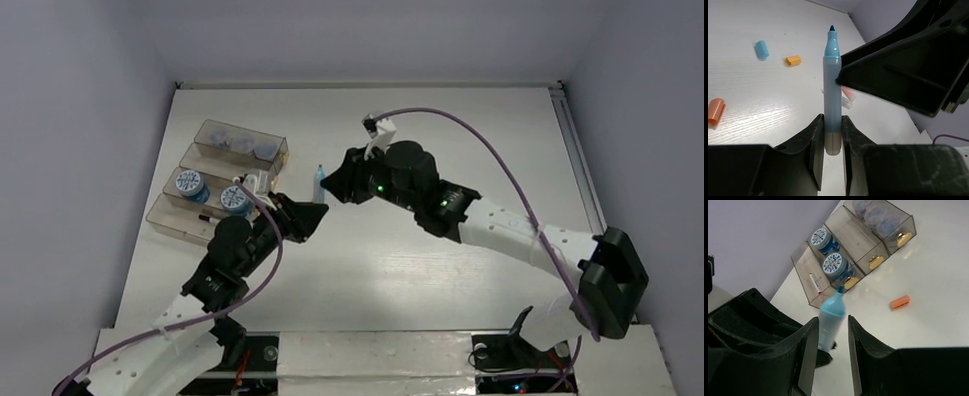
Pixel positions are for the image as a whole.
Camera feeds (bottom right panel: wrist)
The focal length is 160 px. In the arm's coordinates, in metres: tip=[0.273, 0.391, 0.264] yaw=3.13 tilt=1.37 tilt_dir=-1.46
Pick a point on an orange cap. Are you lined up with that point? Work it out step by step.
Orange cap: pixel (900, 302)
Spot straight below the gripper: (833, 320)
Gap right in the picture: about 0.030 m
Gap up in the picture: about 0.097 m
Picture right, in the arm's axes = (cos(yaw), sin(yaw)) = (cos(3.13), sin(3.13)) = (-1.000, 0.012)
Picture up, in the arm's axes = (-sin(yaw), cos(yaw)) = (-0.012, -1.000)
Move = gap right * picture right + gap up * picture up = 0.030 * (-1.000, 0.012) + 0.097 * (-0.012, -1.000) = (-0.031, -0.097) m
Target = tip + move = (0.273, 0.391) + (-0.031, -0.097) = (0.242, 0.294) m
Distance to move = sqrt((-0.031)^2 + (-0.097)^2) = 0.102 m
Lined up (within 0.02 m)? 0.102 >= 0.02, so no
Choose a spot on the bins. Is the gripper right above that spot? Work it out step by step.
Bins: pixel (857, 239)
Spot straight below the gripper: (833, 320)
Gap right in the picture: about -0.056 m (as if seen from straight overhead; perspective puts the point's pixel right of the landing spot)
Gap up in the picture: about 0.333 m
Picture right, in the arm's axes = (cos(yaw), sin(yaw)) = (cos(3.13), sin(3.13)) = (-1.000, 0.012)
Picture up, in the arm's axes = (-sin(yaw), cos(yaw)) = (-0.012, -1.000)
Move = gap right * picture right + gap up * picture up = -0.056 * (-1.000, 0.012) + 0.333 * (-0.012, -1.000) = (0.052, -0.334) m
Target = tip + move = (0.273, 0.391) + (0.052, -0.334) = (0.325, 0.057) m
Distance to move = sqrt(0.052^2 + (-0.334)^2) = 0.338 m
Lined up (within 0.02 m)? 0.338 >= 0.02, so no
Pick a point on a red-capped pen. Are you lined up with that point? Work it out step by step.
Red-capped pen: pixel (815, 283)
Spot straight below the gripper: (833, 320)
Gap right in the picture: about -0.218 m
Gap up in the picture: about 0.229 m
Picture right, in the arm's axes = (cos(yaw), sin(yaw)) = (cos(3.13), sin(3.13)) = (-1.000, 0.012)
Picture up, in the arm's axes = (-sin(yaw), cos(yaw)) = (-0.012, -1.000)
Move = gap right * picture right + gap up * picture up = -0.218 * (-1.000, 0.012) + 0.229 * (-0.012, -1.000) = (0.215, -0.232) m
Target = tip + move = (0.273, 0.391) + (0.215, -0.232) = (0.488, 0.159) m
Distance to move = sqrt(0.215^2 + (-0.232)^2) = 0.316 m
Lined up (within 0.02 m)? 0.316 >= 0.02, so no
